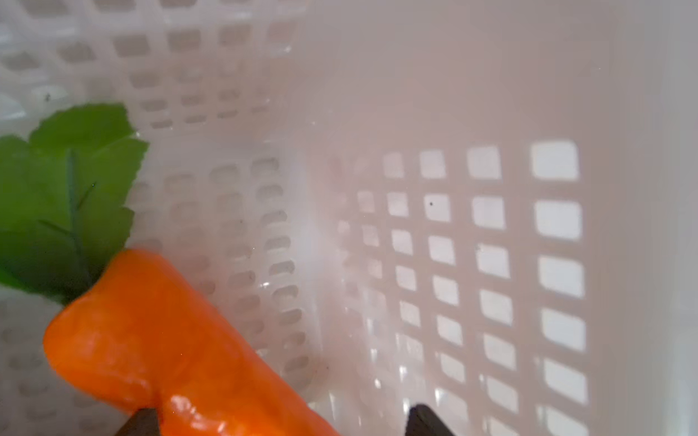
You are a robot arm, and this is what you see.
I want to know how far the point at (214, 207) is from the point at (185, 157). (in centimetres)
2.1 centimetres

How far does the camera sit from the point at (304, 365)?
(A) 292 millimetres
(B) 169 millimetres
B

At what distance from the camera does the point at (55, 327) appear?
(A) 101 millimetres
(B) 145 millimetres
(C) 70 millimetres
A

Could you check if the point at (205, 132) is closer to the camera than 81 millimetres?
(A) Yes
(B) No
B

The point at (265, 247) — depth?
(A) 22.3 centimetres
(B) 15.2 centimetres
B

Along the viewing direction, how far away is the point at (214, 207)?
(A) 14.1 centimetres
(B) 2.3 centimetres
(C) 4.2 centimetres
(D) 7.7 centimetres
A

